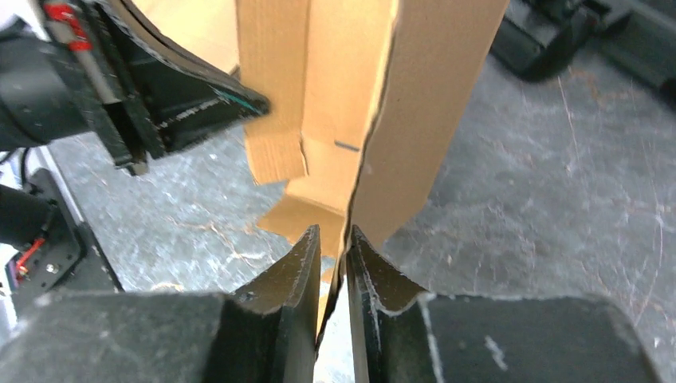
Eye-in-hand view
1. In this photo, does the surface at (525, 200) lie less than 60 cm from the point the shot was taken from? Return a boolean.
True
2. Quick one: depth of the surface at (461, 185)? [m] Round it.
0.27 m
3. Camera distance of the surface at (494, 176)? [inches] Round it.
10 in
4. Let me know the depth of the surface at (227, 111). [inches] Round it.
9 in
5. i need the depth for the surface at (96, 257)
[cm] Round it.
38 cm
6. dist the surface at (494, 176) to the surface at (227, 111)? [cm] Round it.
20 cm
